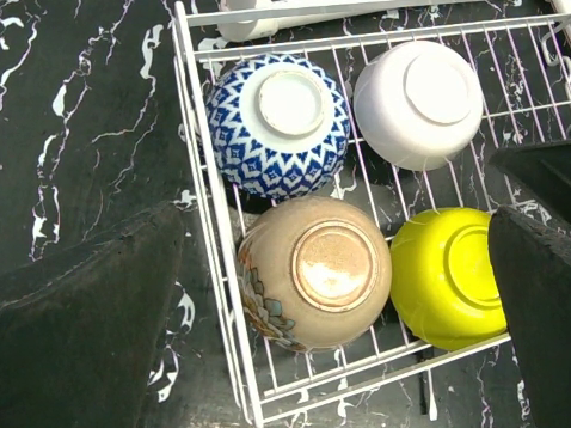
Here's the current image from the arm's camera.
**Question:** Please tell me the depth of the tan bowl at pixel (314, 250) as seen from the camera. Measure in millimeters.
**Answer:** It's about 332 millimeters away.

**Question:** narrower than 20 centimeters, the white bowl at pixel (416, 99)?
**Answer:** yes

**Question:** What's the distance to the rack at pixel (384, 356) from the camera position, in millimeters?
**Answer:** About 428 millimeters from the camera.

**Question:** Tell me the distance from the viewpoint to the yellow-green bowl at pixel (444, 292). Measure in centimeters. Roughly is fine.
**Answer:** 36 centimeters.

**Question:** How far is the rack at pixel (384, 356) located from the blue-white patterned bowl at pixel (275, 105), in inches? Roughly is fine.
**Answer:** Approximately 9 inches.

